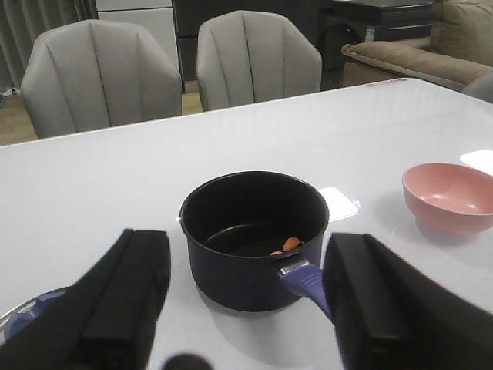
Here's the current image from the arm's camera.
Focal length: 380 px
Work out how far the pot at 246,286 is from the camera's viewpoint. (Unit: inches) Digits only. 15.1
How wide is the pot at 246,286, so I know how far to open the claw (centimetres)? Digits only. 13.9
